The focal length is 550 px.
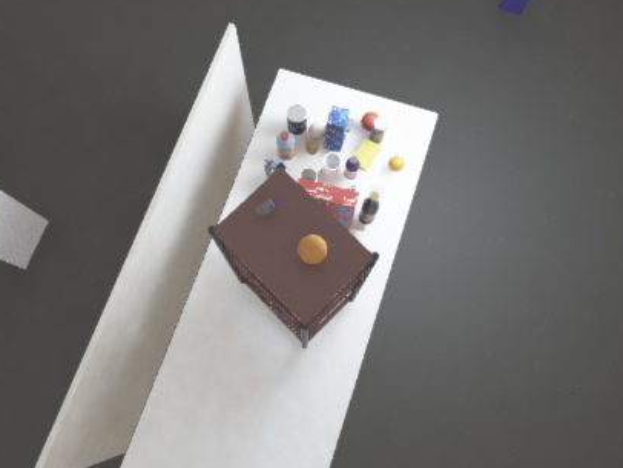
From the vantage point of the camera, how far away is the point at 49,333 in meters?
2.508

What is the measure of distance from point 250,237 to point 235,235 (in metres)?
0.036

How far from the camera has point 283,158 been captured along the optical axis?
2.028 m

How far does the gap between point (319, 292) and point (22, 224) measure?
1818 millimetres

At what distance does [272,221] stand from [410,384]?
1479 mm

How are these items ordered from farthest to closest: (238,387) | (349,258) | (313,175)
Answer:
(313,175) → (238,387) → (349,258)

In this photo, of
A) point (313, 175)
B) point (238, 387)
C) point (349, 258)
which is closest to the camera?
point (349, 258)

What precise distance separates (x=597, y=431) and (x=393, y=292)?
1.027 meters

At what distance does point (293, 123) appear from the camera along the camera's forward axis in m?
1.973

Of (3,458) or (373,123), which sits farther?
(3,458)

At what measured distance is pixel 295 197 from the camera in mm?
1302

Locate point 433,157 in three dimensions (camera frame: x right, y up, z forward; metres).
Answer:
(0.606, 0.384, 2.767)

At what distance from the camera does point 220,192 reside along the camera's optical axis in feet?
8.308

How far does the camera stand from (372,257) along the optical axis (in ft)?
4.152

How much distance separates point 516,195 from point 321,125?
3.957ft

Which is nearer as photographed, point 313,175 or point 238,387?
point 238,387

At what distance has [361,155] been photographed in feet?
6.614

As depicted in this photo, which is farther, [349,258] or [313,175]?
[313,175]

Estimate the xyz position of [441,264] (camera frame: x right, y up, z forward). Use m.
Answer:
(0.608, -0.143, 2.622)

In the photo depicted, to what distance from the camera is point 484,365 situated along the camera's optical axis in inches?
98.53

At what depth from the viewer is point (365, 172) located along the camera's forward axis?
6.658 feet

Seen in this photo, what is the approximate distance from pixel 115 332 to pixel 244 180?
2.308 ft

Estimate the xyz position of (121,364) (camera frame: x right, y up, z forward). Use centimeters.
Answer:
(-69.2, -47.7, 196.3)
